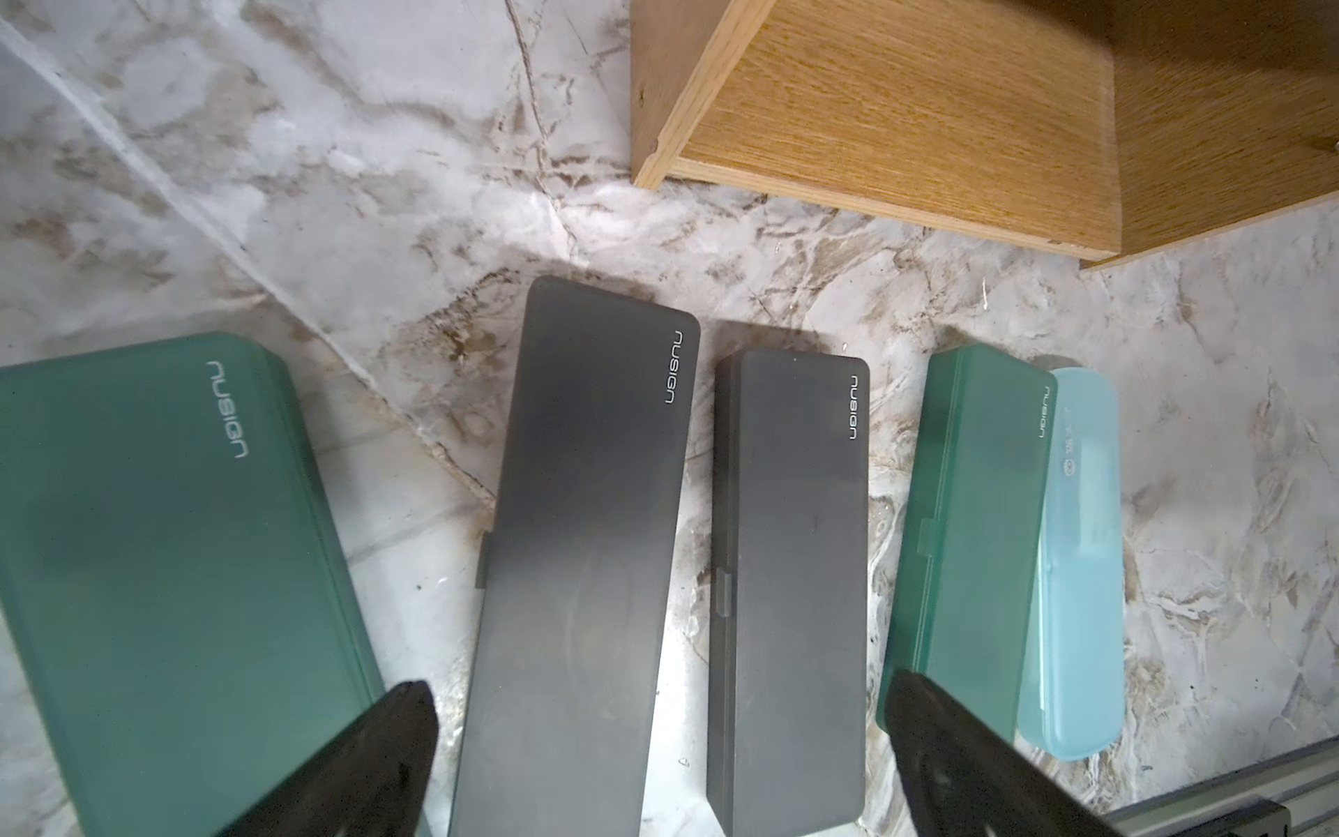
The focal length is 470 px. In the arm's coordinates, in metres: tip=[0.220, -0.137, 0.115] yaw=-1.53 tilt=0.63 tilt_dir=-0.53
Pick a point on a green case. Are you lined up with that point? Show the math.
Green case: pixel (983, 446)
Spot straight below the gripper: (579, 595)
Error right in the image ~ 0.208 m
Error up in the image ~ 0.052 m
Image right, in the arm's axes = (cos(yaw), sin(yaw)) = (cos(-1.53), sin(-1.53)) = (0.041, -0.999)
Image up, in the arm's axes = (-sin(yaw), cos(yaw)) = (0.999, 0.041)
Move = error right * image right + error up * image up = 0.208 * (0.041, -0.999) + 0.052 * (0.999, 0.041) = (0.060, -0.206) m
Target = tip + move = (0.220, -0.137) + (0.060, -0.206) = (0.280, -0.343) m
Distance to move = sqrt(0.060**2 + (-0.206)**2) = 0.215 m
Lined up (within 0.02 m)? 0.215 >= 0.02, so no
